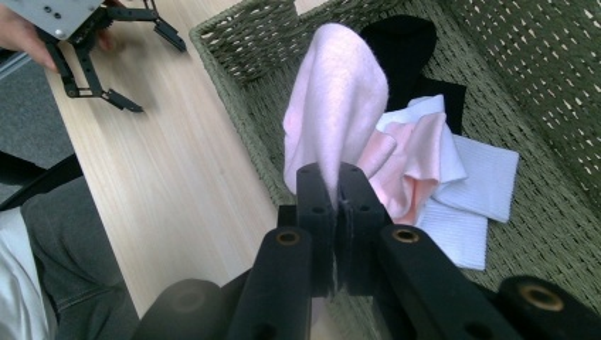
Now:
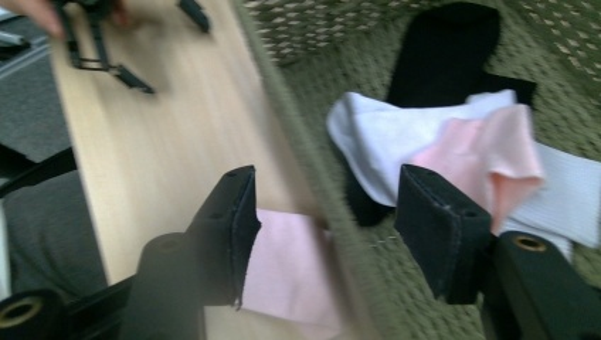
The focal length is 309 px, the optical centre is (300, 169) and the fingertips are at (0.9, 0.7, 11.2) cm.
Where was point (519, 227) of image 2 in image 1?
[448, 210]
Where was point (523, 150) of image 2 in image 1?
[431, 156]
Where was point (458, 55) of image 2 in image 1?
[399, 65]
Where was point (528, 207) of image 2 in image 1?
[454, 193]
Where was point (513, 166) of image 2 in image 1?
[421, 169]
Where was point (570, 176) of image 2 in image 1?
[491, 164]
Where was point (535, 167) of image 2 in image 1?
[435, 171]
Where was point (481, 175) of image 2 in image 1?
[402, 175]
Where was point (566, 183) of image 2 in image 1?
[487, 171]
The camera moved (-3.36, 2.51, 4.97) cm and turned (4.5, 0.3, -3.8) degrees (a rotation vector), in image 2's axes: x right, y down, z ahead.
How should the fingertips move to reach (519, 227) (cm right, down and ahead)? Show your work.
Match in image 1: (448, 210)
Lens distortion: small
With the camera's turn undone = (448, 210) rotated by (-4.5, -0.3, 3.8) degrees = (444, 245)
Disparity in x = 444 - 519 = -75 px
Pixels from centre = 444 - 300 = 144 px
Depth = (focal length * move right - pixels from centre * move ahead) / disparity = (309 * (-3.36) - 144 * 4.97) / (-75) = (-1038.24 - 715.68) / (-75) = -1753.92 / (-75) = 23.4 cm
Right of the camera: about 16.8 cm
Down from the camera: about 4.4 cm
Offset = (right, down, depth) - fingertips = (16.8, 4.4, 23.4) - (0.9, 0.7, 11.2) = (15.9, 3.7, 12.2) cm
Between the fingers? no
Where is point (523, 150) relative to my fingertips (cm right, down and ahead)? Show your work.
Match in image 1: (431, 156)
Lens distortion: small
With the camera's turn undone = (431, 156) rotated by (-4.5, -0.3, 3.8) degrees = (429, 189)
Disparity in x = 429 - 523 = -94 px
Pixels from centre = 429 - 300 = 129 px
Depth = (focal length * move right - pixels from centre * move ahead) / disparity = (309 * (-3.36) - 129 * 4.97) / (-94) = (-1038.24 - 641.13) / (-94) = -1679.37 / (-94) = 17.9 cm
Right of the camera: about 13.1 cm
Down from the camera: about -1.1 cm
Offset = (right, down, depth) - fingertips = (13.1, -1.1, 17.9) - (0.9, 0.7, 11.2) = (12.2, -1.8, 6.7) cm
Between the fingers? no
